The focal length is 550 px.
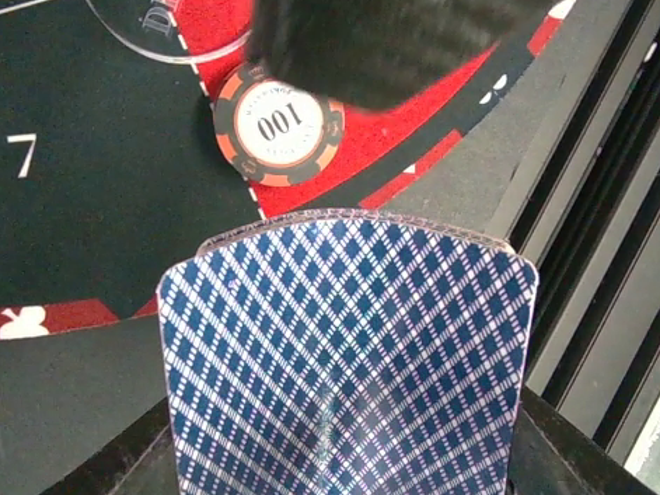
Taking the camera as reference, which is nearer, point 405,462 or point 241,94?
point 405,462

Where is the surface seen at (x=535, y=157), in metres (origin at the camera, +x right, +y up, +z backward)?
(0.078, 0.034, -0.203)

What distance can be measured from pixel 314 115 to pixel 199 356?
111 millimetres

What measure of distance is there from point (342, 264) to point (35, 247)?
135 mm

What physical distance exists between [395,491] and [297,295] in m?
0.037

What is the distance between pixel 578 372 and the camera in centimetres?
21.6

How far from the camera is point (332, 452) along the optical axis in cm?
8.8

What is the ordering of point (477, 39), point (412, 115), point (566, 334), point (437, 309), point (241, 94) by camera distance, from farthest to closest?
point (566, 334)
point (412, 115)
point (241, 94)
point (437, 309)
point (477, 39)

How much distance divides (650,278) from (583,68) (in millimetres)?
88

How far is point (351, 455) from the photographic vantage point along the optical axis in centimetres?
8.8

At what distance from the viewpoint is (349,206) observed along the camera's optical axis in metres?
0.190

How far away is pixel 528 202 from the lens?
0.205 meters

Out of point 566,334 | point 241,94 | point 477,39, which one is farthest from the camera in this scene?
point 566,334

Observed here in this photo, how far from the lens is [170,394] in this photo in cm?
7.7

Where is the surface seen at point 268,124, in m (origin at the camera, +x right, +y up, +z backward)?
(-0.019, 0.038, -0.170)

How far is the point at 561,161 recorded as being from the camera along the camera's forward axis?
20.5 cm

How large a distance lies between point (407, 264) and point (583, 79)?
0.164m

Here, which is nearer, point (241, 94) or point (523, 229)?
point (241, 94)

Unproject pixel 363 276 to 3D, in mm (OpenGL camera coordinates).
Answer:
(5, -4, -80)

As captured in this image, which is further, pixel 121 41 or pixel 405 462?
pixel 121 41

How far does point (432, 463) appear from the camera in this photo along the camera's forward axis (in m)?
0.087

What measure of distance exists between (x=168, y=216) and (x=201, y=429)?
0.113 metres

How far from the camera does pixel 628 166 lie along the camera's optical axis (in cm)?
20.9
